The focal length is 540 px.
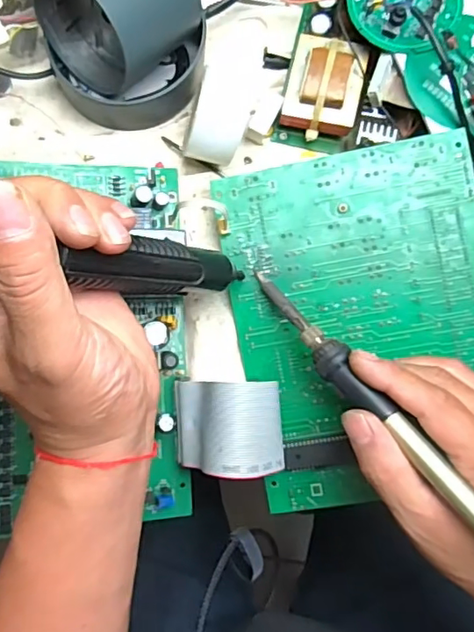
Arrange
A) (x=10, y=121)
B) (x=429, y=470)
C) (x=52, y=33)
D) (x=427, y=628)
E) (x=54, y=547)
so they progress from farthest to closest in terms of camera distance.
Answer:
(x=427, y=628) > (x=10, y=121) > (x=52, y=33) > (x=429, y=470) > (x=54, y=547)

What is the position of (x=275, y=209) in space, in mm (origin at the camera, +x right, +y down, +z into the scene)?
(24, -69, 348)

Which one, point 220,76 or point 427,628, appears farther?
point 427,628

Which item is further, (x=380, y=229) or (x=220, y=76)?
(x=220, y=76)

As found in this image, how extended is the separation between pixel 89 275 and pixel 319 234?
17.0cm

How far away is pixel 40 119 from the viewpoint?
1.211 feet

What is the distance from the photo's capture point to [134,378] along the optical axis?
0.22m

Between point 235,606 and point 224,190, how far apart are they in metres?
0.37

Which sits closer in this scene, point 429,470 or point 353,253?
point 429,470

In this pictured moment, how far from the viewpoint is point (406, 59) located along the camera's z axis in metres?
0.34

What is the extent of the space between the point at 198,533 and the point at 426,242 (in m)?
0.31

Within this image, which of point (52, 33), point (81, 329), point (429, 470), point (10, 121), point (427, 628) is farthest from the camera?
point (427, 628)

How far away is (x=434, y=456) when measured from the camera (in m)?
0.29

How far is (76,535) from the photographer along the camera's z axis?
0.23 meters

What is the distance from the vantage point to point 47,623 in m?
0.23

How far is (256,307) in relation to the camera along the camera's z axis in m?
0.35

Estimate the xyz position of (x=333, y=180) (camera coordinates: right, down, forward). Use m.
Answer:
(0.061, -0.087, 0.346)

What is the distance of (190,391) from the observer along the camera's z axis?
0.33 meters

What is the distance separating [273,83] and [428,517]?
0.956 feet

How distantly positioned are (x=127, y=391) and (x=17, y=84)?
275 mm

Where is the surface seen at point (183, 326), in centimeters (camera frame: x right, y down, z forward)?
(-3.7, 0.7, 35.9)

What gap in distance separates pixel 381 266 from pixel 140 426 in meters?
0.19

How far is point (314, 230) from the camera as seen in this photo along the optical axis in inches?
13.71
